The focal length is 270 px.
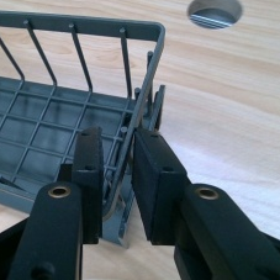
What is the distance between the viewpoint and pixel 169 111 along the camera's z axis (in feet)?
0.741

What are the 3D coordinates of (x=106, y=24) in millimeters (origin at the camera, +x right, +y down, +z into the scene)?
(-14, -49, 113)

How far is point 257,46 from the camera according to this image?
253 millimetres

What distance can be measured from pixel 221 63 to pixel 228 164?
94 mm

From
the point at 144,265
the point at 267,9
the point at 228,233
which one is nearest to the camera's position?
the point at 228,233

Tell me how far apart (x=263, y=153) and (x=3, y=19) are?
192 millimetres

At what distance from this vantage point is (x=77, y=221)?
0.059m

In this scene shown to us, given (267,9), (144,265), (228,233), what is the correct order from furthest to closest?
(267,9) > (144,265) > (228,233)

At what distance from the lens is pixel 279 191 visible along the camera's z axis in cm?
19.5

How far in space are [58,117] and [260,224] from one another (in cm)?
15.4

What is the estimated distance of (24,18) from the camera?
13.4cm

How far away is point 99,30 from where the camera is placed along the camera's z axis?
0.402 ft

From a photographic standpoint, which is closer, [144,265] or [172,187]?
[172,187]

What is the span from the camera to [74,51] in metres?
0.262

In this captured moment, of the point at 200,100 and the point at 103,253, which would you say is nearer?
the point at 103,253

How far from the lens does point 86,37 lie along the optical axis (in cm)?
26.9

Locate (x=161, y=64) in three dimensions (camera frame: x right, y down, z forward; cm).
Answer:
(1.8, -6.8, 24.8)

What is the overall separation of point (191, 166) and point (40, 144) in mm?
112

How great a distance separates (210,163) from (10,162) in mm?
146

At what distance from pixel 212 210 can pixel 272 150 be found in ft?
0.518

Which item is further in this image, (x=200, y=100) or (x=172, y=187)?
(x=200, y=100)

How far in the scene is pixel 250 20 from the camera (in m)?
0.267

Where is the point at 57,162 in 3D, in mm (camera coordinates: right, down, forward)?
(-58, 16, 183)
